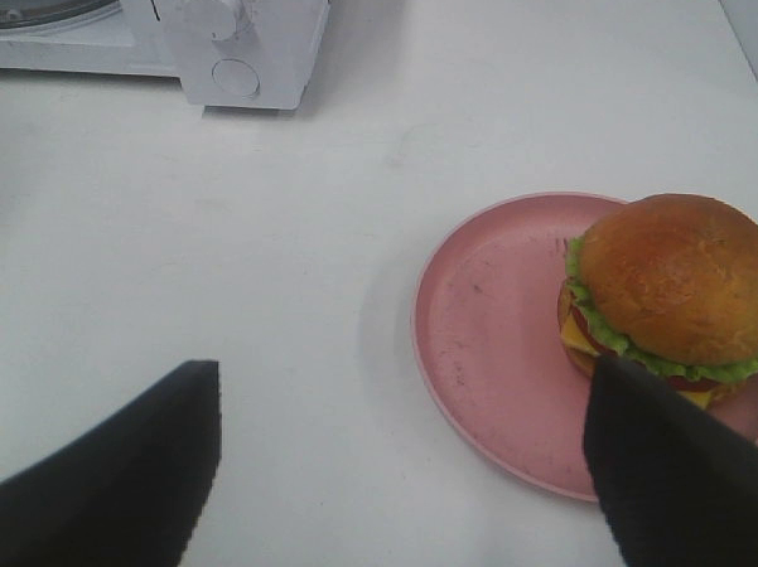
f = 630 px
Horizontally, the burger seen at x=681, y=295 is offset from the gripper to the right.
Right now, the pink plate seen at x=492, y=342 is 278 mm from the gripper tips.
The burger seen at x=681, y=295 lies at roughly 295 mm from the camera.
